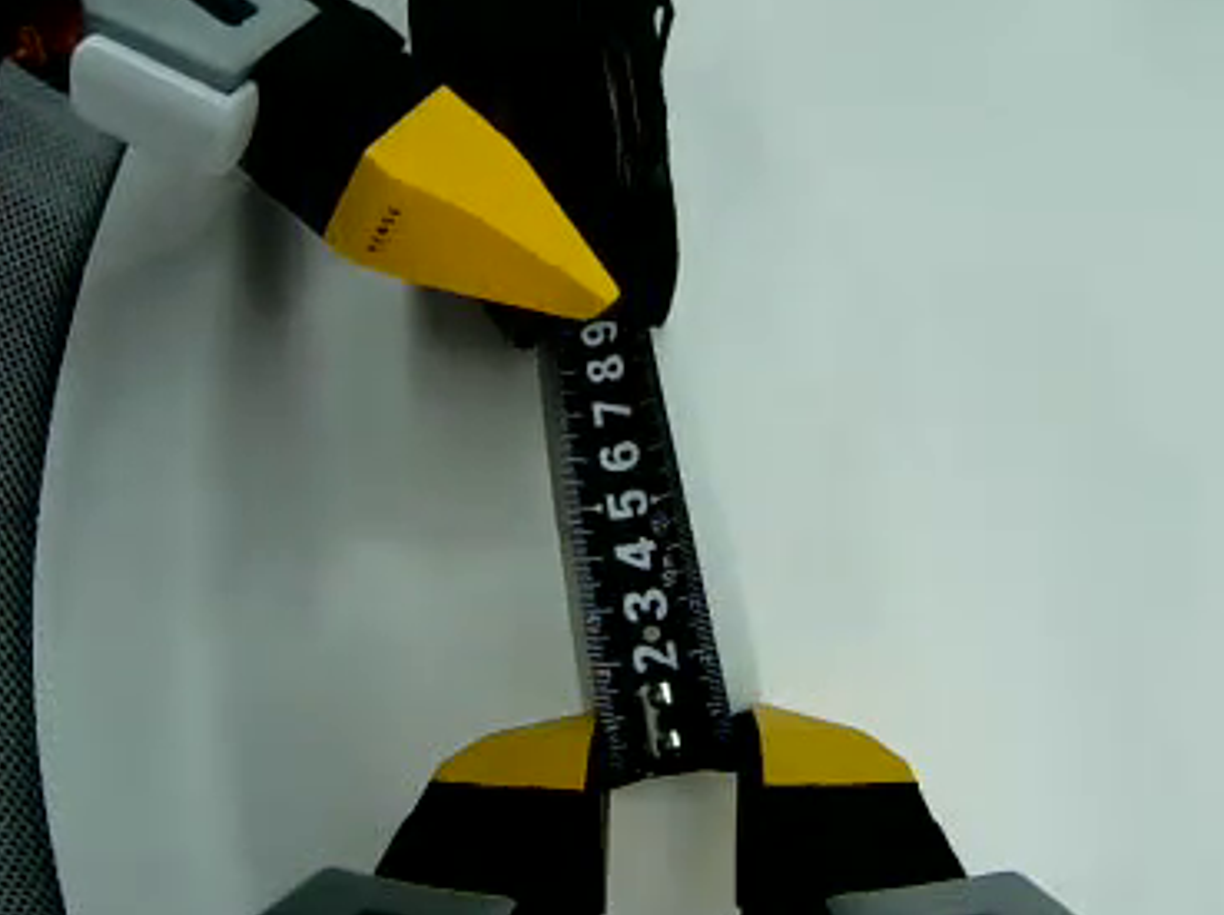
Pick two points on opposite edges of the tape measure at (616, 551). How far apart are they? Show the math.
True size ≈ 2.3 cm
Edges: (565, 562), (692, 537)
Apparent size = √((692 - 565)² + (562 - 537)²) = 129 px
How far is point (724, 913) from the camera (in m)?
0.109
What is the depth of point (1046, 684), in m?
0.124
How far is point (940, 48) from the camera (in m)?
0.199
